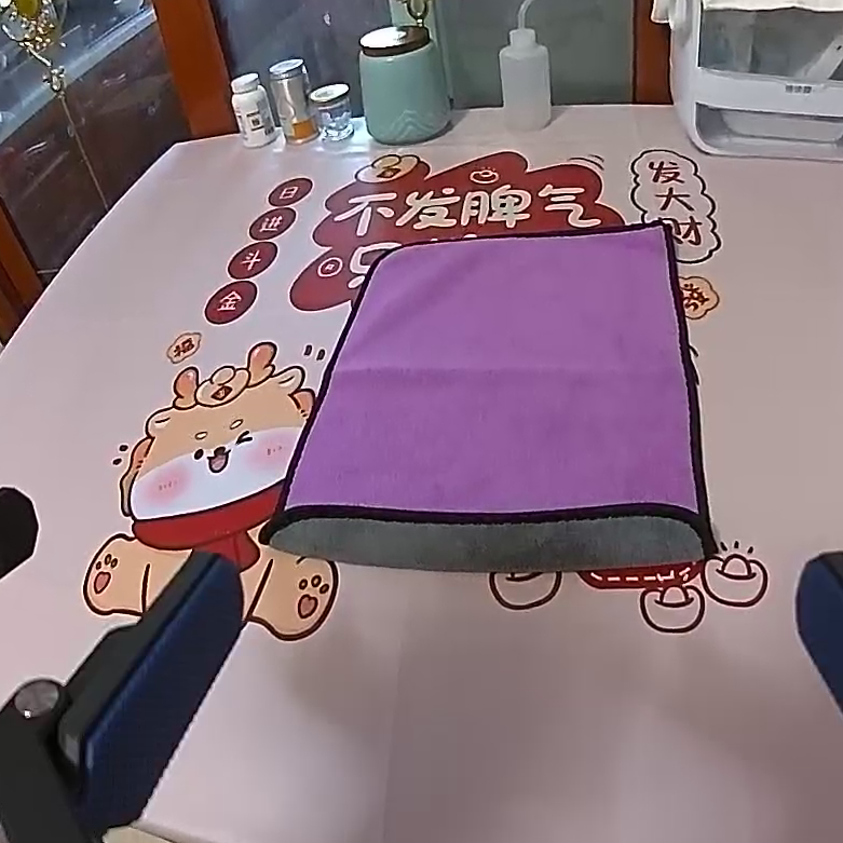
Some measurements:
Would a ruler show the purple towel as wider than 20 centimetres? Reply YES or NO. YES
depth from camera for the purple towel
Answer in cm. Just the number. 50.4
